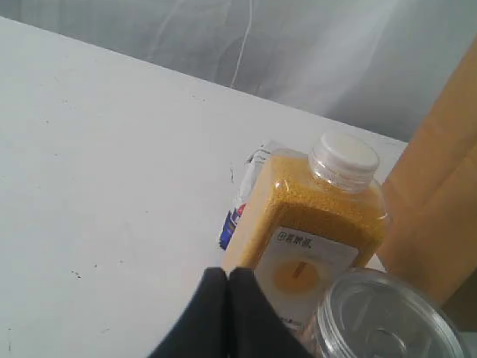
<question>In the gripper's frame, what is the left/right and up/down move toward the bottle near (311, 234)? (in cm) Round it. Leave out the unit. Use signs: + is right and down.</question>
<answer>(5, 5)</answer>
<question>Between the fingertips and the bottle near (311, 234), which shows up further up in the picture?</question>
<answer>the bottle near (311, 234)</answer>
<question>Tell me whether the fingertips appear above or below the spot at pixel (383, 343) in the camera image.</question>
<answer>above</answer>
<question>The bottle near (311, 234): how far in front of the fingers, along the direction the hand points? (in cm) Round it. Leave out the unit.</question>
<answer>14</answer>
